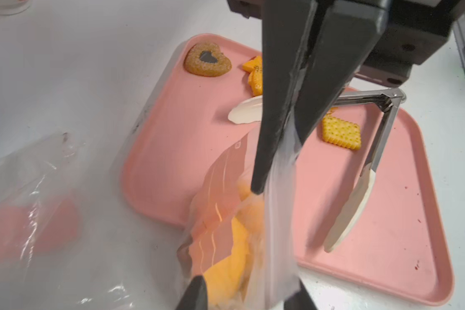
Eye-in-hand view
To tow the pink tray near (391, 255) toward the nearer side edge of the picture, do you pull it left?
no

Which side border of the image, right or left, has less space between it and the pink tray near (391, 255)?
right

